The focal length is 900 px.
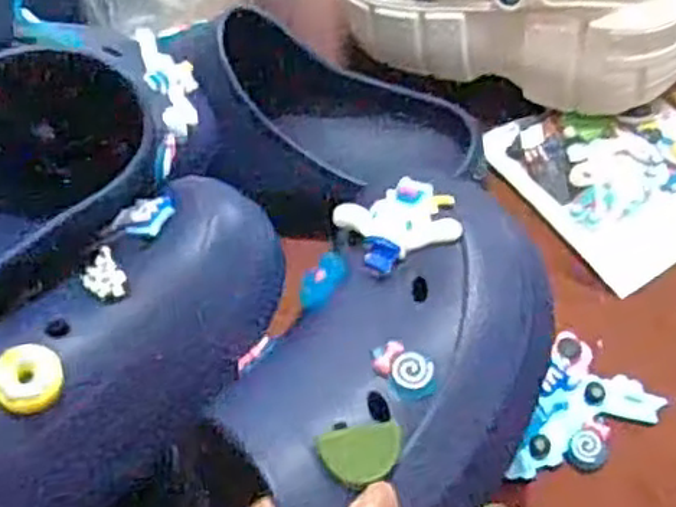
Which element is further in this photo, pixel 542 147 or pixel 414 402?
pixel 542 147

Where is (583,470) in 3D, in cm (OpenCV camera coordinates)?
(11.6, 10.2, 42.9)

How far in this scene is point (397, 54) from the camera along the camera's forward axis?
0.595 m

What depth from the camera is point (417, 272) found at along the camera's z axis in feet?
1.163

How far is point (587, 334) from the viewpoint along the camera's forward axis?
0.473m

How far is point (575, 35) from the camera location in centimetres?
50.0

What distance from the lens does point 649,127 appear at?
52.4cm

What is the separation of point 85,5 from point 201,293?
34.2cm

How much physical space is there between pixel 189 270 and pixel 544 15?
0.884 feet

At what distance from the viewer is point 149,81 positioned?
1.518 feet

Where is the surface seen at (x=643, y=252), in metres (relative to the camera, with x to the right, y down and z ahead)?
(0.167, 0.000, 0.486)

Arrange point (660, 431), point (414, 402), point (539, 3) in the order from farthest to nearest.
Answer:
point (539, 3), point (660, 431), point (414, 402)

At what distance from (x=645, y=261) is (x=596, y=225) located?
0.034 meters

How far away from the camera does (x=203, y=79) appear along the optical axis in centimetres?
50.8

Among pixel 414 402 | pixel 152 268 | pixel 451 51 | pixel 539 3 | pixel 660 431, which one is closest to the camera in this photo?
pixel 414 402

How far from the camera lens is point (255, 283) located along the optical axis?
1.229 ft

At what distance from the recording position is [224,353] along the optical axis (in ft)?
1.208

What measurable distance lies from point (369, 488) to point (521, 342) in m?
0.081

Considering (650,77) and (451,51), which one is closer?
(650,77)

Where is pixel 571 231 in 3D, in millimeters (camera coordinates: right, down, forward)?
(133, -13, 506)

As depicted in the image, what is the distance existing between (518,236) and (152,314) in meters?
0.150

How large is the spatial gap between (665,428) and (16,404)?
0.295m
